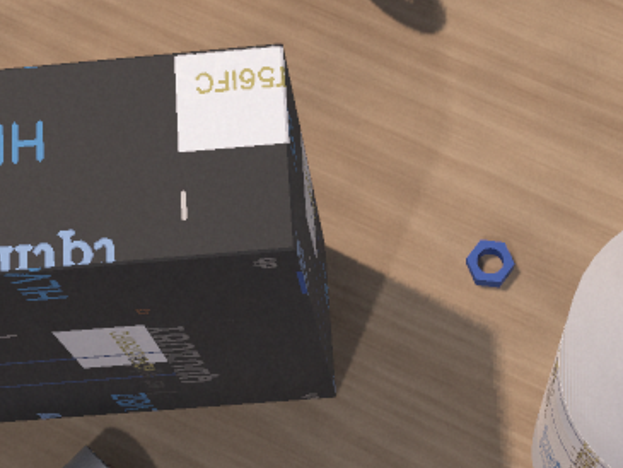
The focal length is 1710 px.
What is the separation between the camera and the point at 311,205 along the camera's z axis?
0.584 metres

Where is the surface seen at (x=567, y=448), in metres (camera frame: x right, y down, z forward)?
(0.079, 0.066, 0.533)

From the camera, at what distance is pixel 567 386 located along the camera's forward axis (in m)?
0.489

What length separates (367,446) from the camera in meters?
0.653

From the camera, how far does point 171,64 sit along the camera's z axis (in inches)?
19.14

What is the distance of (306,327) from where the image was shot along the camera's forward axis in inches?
21.69

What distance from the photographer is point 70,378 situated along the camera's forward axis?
599mm

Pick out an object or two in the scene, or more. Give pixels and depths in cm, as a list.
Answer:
- box (33, 236): 47.4 cm

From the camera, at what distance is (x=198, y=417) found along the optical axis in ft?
2.169

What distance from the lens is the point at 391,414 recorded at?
0.656 meters
